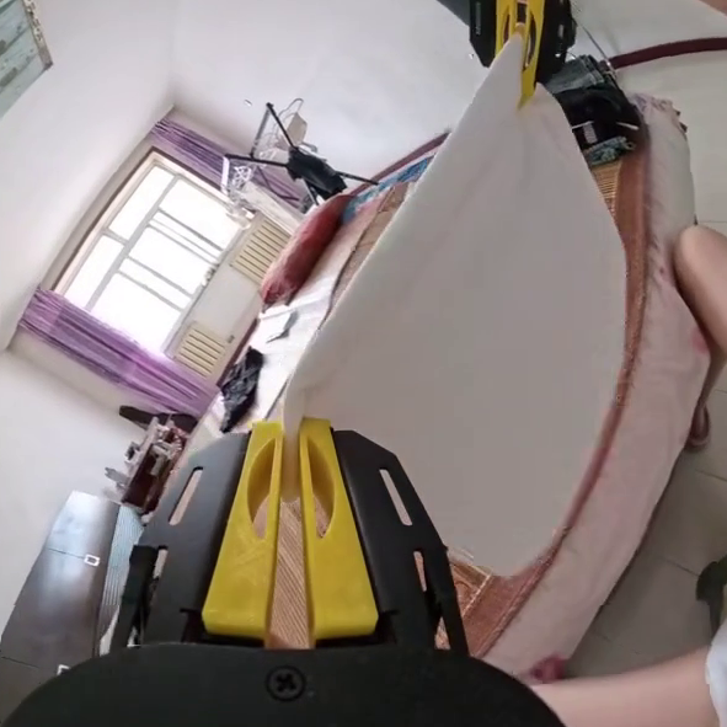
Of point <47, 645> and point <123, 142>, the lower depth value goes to point <47, 645>.
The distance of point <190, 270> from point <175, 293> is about 1.5 ft.
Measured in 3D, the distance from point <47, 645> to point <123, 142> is 19.0 ft.
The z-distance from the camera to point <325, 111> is 13.0 ft.
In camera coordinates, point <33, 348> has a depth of 12.0 ft.
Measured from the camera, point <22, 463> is 6.3 ft away.
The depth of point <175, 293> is 16.6 ft.
